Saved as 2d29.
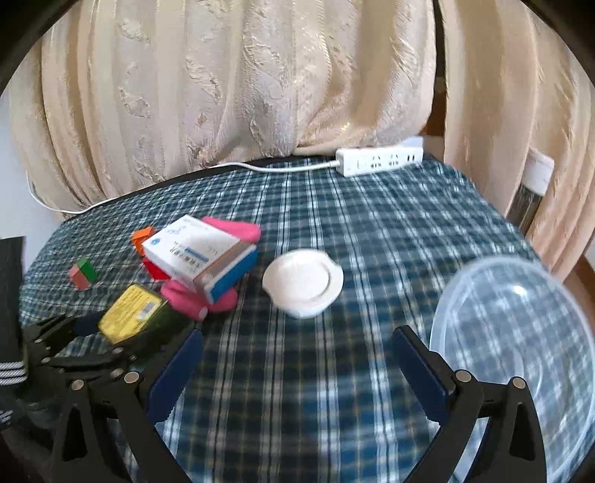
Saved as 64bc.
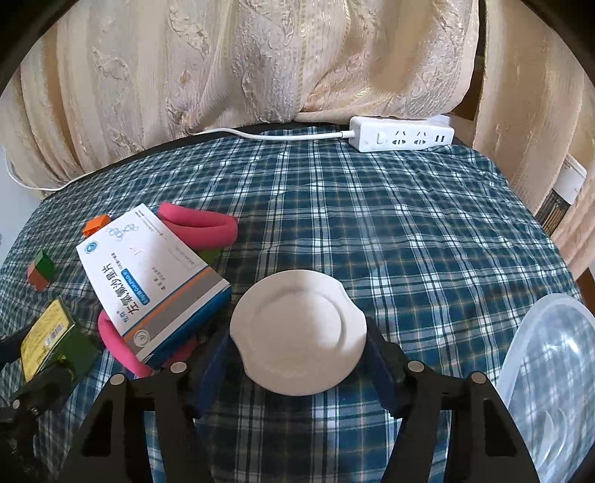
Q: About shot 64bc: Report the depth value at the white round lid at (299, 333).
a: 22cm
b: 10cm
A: b
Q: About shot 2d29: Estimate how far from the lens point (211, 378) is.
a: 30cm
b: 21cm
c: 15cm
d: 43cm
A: c
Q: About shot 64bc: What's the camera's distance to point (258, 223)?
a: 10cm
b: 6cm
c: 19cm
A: c
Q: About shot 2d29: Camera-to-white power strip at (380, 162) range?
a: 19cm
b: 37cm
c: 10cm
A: b
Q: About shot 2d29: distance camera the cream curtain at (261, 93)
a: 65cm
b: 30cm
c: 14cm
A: b
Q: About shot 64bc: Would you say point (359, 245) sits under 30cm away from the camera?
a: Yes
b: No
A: a
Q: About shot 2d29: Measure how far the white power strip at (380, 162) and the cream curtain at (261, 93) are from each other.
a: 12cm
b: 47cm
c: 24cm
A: c
